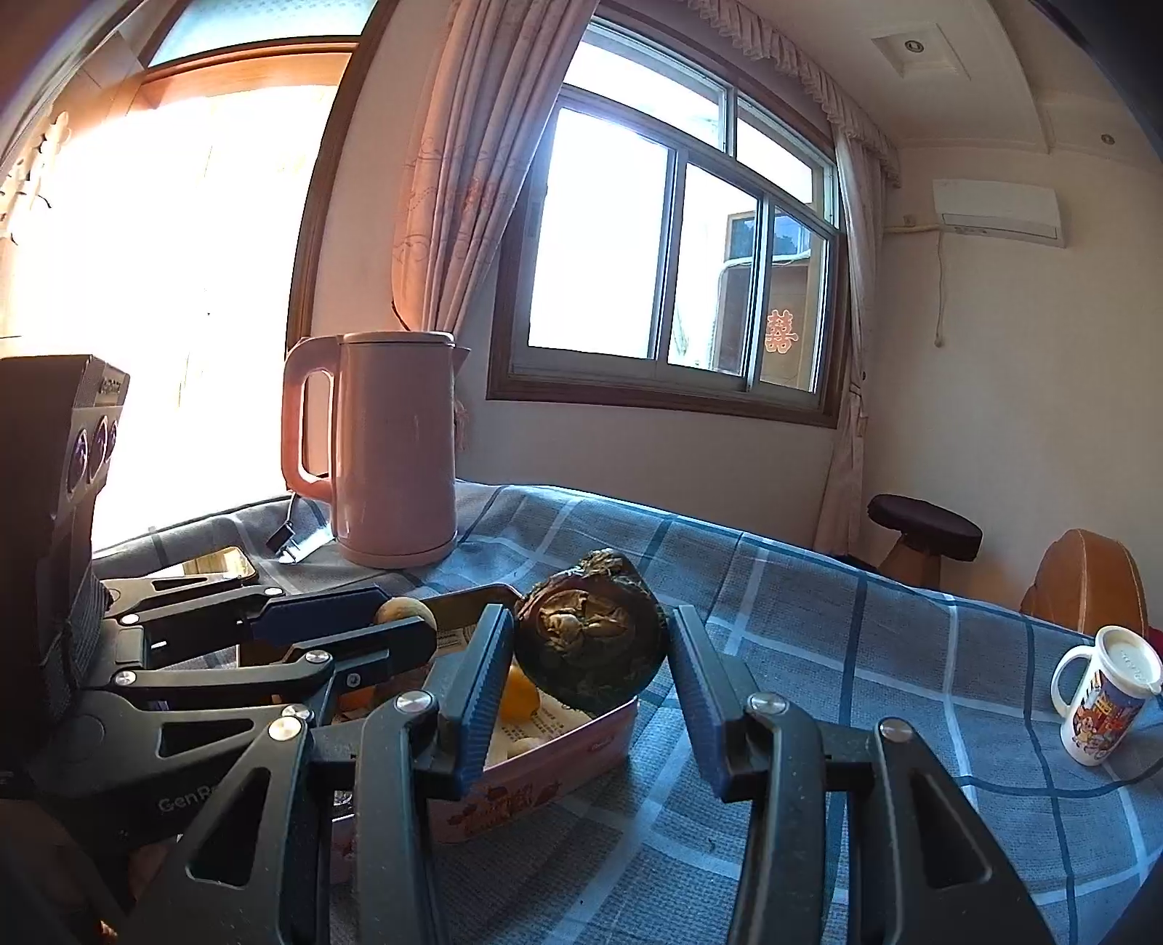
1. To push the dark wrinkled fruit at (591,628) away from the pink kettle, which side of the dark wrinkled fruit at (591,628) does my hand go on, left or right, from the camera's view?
left
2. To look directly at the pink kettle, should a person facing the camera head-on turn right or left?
right
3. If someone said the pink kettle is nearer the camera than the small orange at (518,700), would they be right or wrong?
wrong
